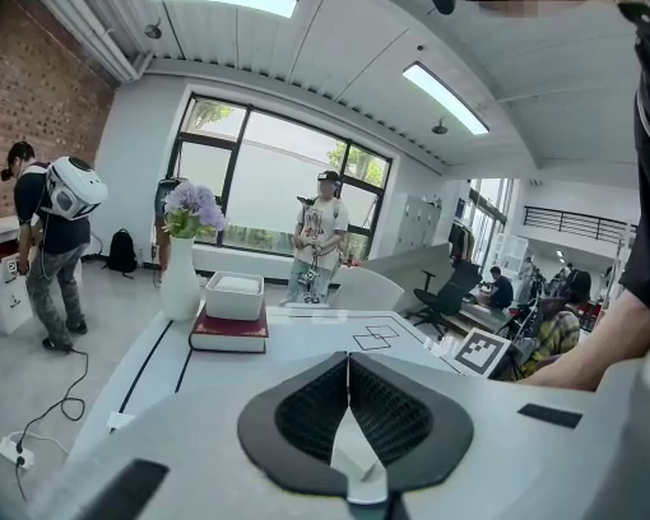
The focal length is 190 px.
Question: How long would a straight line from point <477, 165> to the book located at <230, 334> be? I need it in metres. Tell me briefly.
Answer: It comes to 4.15 m.

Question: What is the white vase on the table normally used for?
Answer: It is normally used for holding and displaying flowers.

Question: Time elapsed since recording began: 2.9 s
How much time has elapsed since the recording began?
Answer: The elapsed time since the recording began is 2.9 seconds.

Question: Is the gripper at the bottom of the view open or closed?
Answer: It appears closed.

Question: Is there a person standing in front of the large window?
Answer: Yes, there is.

